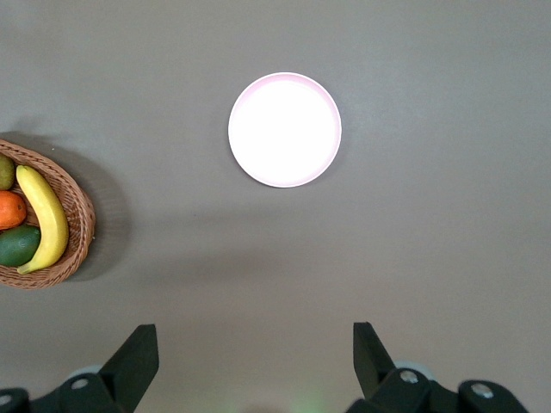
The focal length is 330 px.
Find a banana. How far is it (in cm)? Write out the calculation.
Location: (37, 189)
Opposite edges: (42, 176), (43, 267)
Span in the image = sqrt((43 - 42)**2 + (267 - 176)**2) = 91 px
Physical span ~ 16.4 cm
Distance from the camera = focal length * physical span / span in the image = 330 * 16.4 / 91 = 59.5 cm
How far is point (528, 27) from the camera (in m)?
0.569
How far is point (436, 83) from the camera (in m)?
0.585
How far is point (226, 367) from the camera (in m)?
0.672
